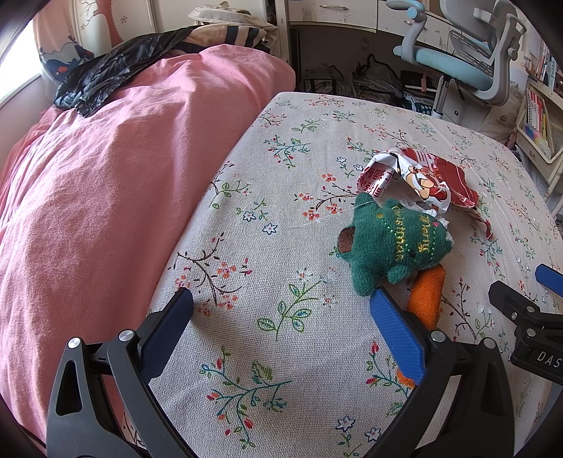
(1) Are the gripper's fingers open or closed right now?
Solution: They are open.
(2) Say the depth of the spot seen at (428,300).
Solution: It's 89 millimetres away.
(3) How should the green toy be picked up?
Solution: Grip it gently around its soft body, taking care not to drag the items touching it.
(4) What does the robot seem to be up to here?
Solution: It seems to be reaching toward a small group of soft items on a flowery cloth, perhaps to pick one up.
